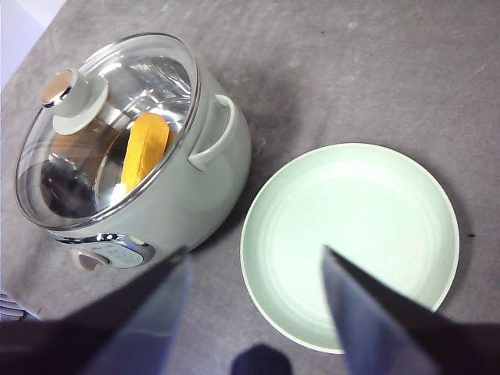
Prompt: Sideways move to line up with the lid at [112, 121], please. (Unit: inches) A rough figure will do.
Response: 7 inches left

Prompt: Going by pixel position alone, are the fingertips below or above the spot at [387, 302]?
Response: Above

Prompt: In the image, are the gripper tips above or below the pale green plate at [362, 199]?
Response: Below

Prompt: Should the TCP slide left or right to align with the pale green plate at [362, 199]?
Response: Right

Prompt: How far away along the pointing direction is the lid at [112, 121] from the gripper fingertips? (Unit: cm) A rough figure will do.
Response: 35 centimetres

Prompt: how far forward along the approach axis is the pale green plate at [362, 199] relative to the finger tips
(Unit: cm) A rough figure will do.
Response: 21 centimetres

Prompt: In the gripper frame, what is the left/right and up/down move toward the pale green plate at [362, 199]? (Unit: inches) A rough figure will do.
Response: 4 inches right and 3 inches down

